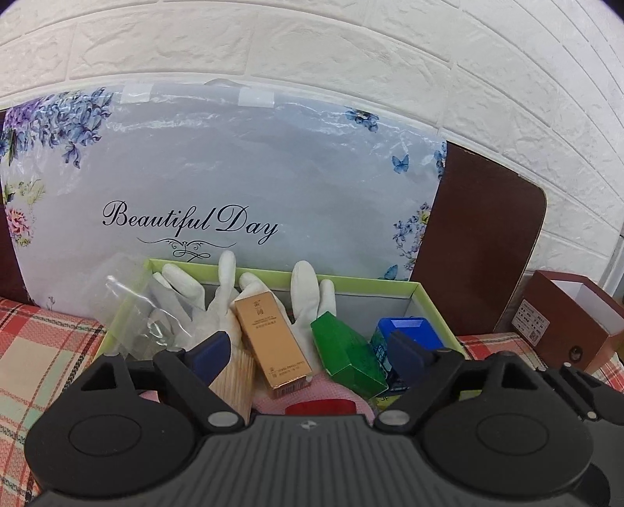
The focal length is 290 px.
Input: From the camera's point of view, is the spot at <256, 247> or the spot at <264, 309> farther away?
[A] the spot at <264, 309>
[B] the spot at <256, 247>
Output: B
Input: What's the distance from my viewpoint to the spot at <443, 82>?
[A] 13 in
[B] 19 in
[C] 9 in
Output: C
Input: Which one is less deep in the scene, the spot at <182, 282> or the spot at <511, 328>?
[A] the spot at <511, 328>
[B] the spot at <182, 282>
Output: B
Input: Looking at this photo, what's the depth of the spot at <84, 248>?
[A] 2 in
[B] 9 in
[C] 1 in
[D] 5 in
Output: B
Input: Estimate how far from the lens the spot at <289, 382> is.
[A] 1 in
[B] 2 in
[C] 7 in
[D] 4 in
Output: C
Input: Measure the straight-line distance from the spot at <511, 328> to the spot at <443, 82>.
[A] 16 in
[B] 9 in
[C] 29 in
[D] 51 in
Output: A
